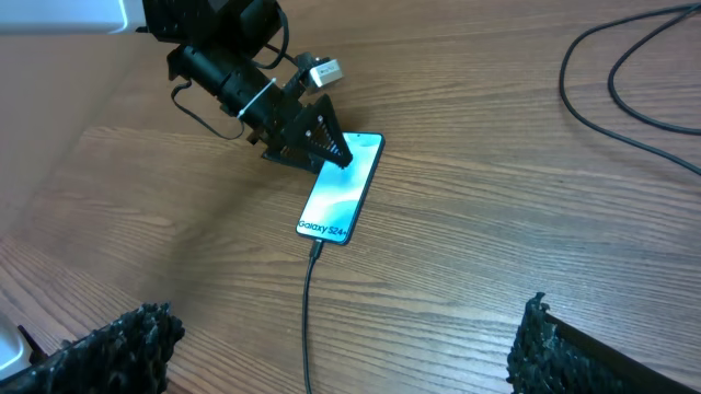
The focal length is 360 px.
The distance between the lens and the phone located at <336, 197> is 45.0 cm.
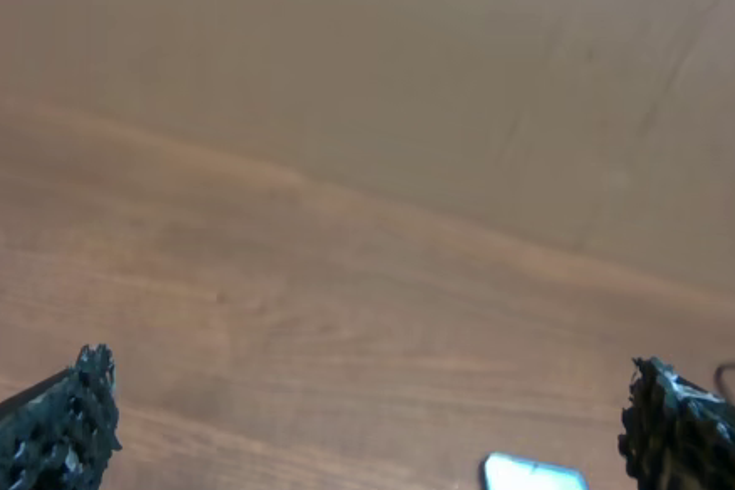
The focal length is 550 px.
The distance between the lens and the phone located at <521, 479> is 37.2 cm.
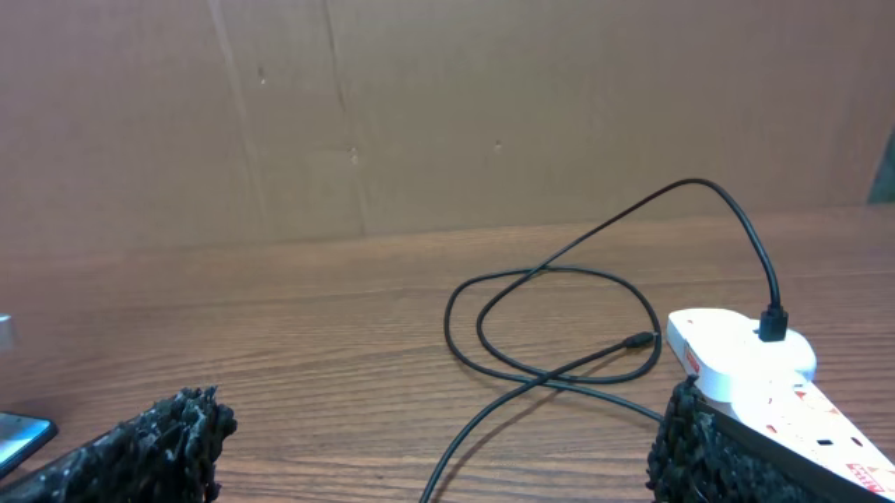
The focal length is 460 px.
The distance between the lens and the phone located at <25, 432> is 35.1 cm.
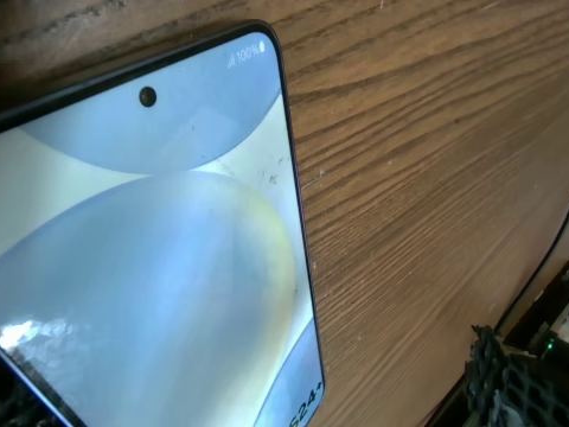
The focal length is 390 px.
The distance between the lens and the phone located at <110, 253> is 7.6 cm.
